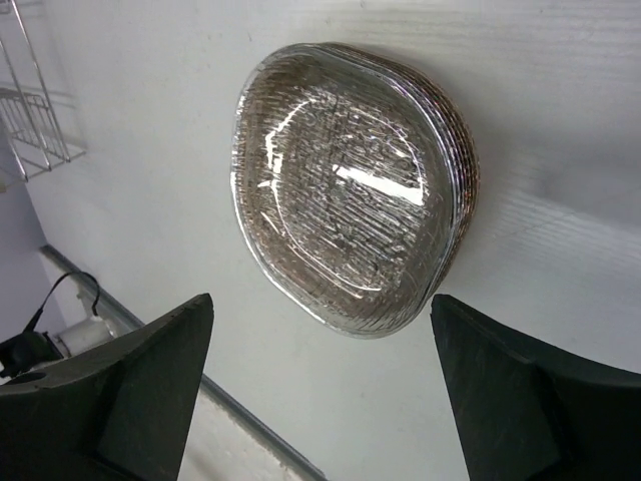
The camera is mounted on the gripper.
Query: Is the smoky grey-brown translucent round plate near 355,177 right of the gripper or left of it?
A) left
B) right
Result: B
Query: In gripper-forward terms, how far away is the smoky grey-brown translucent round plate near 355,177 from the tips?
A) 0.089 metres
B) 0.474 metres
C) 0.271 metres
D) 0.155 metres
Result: A
